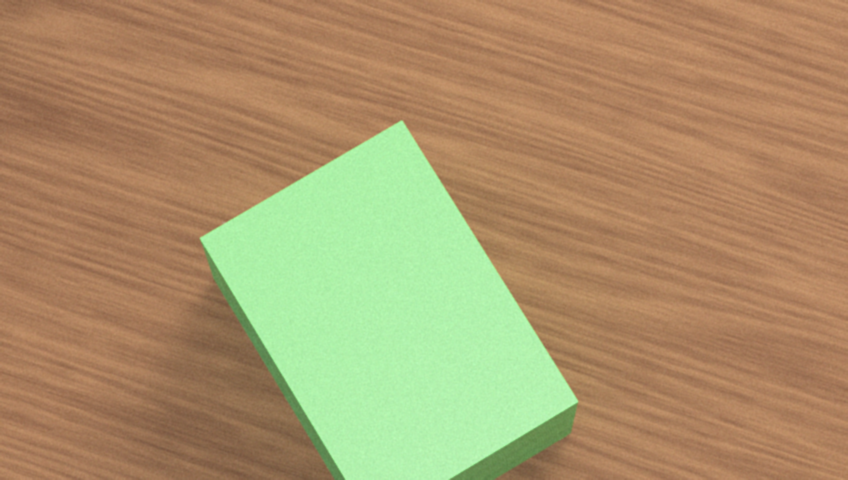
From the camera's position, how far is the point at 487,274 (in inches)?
25.54

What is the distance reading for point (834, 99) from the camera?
0.698m

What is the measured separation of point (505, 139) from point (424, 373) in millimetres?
77

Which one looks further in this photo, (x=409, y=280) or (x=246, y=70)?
(x=246, y=70)

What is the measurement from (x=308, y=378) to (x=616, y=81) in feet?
0.367

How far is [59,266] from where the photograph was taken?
0.690 m

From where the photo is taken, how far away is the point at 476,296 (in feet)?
2.125

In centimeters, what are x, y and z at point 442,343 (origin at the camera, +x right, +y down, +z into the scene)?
(0.4, 2.2, 64.5)

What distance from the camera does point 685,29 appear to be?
2.305 ft

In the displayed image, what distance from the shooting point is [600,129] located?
27.44 inches

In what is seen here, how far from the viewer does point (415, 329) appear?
25.43 inches

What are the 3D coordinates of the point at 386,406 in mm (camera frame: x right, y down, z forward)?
(-8, 36, 642)

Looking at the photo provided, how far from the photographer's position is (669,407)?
681 mm

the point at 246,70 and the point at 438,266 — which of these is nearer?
the point at 438,266

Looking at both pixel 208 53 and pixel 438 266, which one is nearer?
pixel 438 266

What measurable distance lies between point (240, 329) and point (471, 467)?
0.075 m

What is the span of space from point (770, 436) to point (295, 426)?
0.108 metres

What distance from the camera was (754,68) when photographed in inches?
27.56

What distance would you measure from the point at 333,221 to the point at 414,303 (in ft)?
0.084

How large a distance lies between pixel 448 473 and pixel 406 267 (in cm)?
4.6

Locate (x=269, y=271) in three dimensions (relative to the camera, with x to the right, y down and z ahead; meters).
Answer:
(-0.034, 0.007, 0.649)
